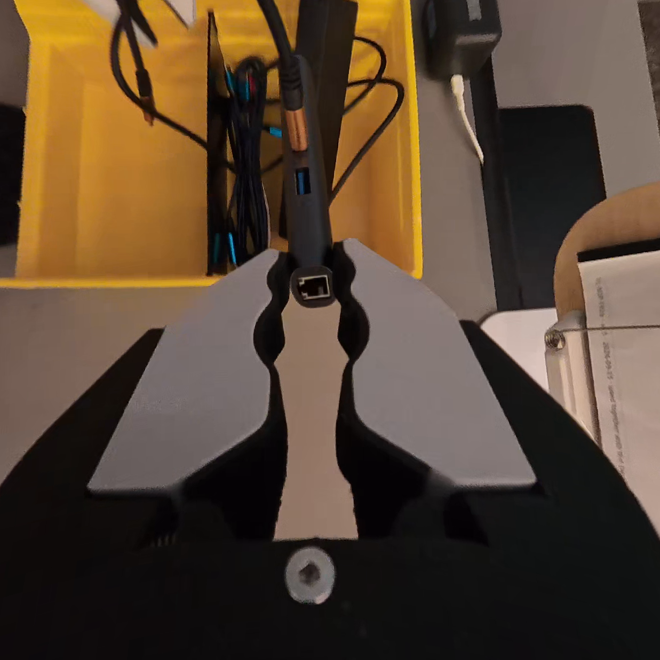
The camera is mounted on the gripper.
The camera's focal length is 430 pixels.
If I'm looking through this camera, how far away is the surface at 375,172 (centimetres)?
It's about 36.3cm away.
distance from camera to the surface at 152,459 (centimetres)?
7.0cm, roughly.
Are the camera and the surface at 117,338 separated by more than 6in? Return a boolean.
true
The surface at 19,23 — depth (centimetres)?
Roughly 35.2cm.
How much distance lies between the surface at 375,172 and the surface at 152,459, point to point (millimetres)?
Straight line: 341mm.
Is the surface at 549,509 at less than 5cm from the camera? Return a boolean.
false
